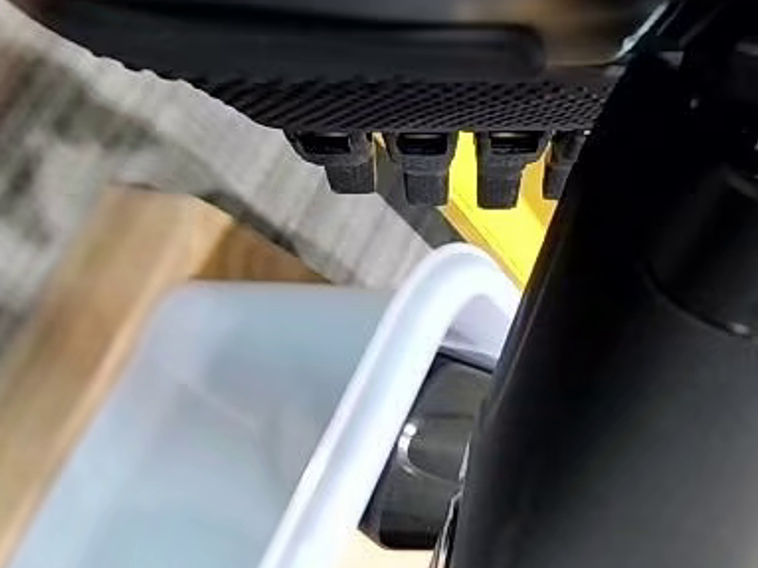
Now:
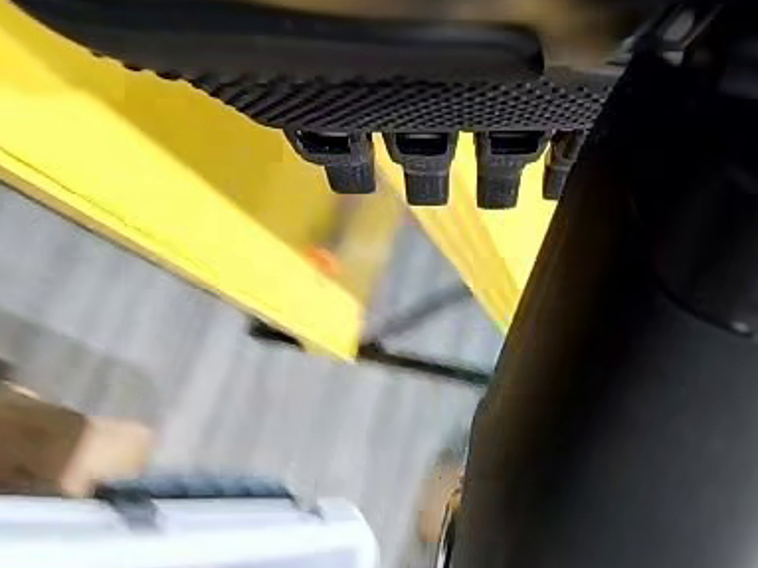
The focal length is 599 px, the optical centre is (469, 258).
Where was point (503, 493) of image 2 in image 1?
on the gripper
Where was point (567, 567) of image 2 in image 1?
on the gripper
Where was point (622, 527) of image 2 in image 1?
on the gripper
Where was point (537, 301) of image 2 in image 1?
on the gripper
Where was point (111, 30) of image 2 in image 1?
on the gripper
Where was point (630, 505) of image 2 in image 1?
on the gripper
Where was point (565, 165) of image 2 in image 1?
on the gripper
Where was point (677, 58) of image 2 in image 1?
on the gripper
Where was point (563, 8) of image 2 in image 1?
on the gripper
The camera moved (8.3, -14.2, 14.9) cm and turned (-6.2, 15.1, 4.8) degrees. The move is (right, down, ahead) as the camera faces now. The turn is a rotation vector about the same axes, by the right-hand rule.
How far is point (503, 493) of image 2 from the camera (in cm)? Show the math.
Match in image 1: it moves with the camera, so can't triangulate
Depth by eye: about 7.2 cm
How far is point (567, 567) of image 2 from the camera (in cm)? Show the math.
Match in image 1: it moves with the camera, so can't triangulate
Depth by eye: about 7.1 cm
